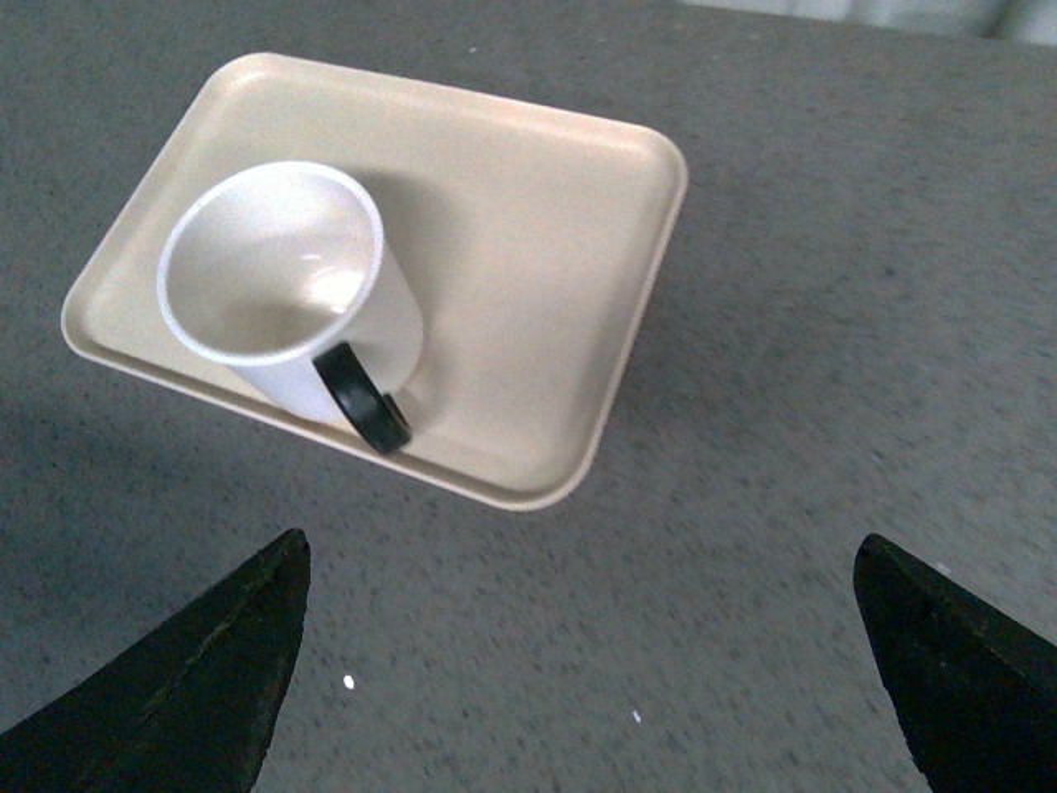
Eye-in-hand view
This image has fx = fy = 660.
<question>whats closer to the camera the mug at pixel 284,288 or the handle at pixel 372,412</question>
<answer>the handle</answer>
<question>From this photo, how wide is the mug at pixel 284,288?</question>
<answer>12 centimeters</answer>
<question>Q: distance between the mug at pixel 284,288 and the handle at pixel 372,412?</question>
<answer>12 centimeters</answer>
